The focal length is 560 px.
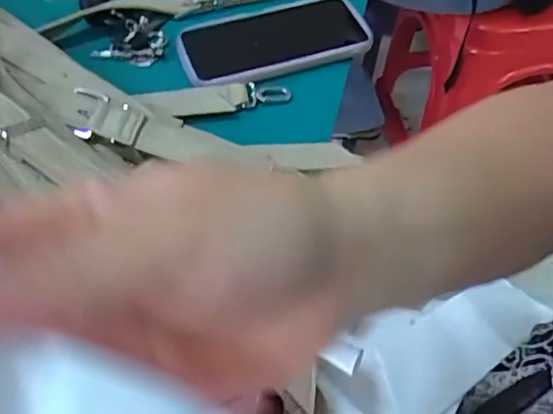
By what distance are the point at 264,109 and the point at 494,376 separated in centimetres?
27.8

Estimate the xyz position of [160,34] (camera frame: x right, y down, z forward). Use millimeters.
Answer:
(-111, -165, 537)

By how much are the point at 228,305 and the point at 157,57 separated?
431mm

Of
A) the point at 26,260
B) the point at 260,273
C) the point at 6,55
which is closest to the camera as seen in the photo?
the point at 26,260

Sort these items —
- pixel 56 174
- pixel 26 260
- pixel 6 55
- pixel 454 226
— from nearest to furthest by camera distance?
pixel 26 260
pixel 454 226
pixel 56 174
pixel 6 55

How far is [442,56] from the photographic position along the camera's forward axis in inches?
41.45

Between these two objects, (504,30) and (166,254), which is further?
(504,30)

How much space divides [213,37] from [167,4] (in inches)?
2.62

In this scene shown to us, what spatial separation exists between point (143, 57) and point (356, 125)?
742 mm

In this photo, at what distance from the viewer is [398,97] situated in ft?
5.326

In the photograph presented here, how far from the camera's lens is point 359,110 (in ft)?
3.828

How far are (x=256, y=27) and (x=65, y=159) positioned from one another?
0.259 m

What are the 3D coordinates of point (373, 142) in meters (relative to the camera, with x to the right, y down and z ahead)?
(0.220, -0.146, 1.259)

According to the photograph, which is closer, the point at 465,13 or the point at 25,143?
the point at 25,143

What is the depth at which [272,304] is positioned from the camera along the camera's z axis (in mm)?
146

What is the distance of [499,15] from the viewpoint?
91.6cm

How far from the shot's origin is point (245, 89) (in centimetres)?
48.1

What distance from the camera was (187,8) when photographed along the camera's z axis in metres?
0.555

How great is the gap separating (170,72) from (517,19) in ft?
2.197

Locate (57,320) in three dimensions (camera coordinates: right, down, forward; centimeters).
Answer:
(-4.2, 2.2, 11.2)

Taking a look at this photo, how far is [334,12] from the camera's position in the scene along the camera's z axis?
54.8 cm

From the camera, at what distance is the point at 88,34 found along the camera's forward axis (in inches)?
21.48
